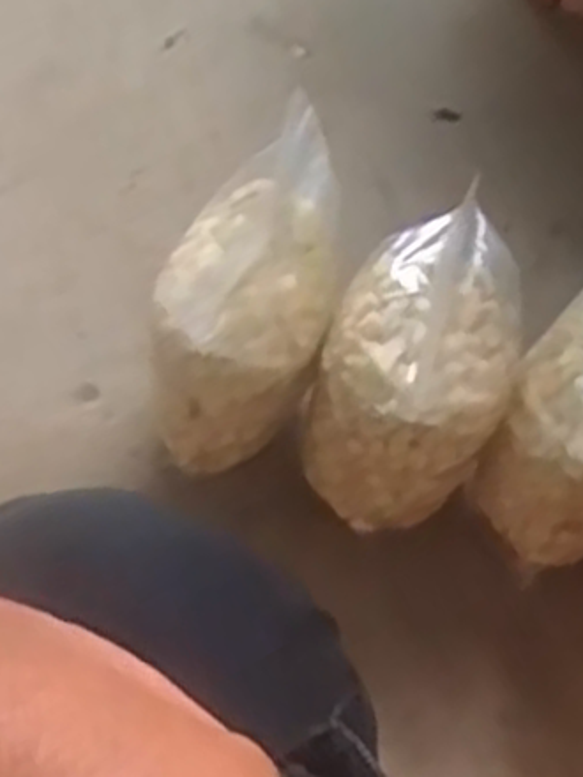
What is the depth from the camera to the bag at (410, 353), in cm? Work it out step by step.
Opposite edges: (479, 177), (343, 521)
Actual size across the line of sight ≈ 20.5 cm
Size in the image = √((479 - 343)² + (521 - 177)²) = 370 px
Focal length ≈ 1290 px
Distance from the camera = focal length × actual size / size in the image = 1290 × 20.5 / 370 = 71.5 cm
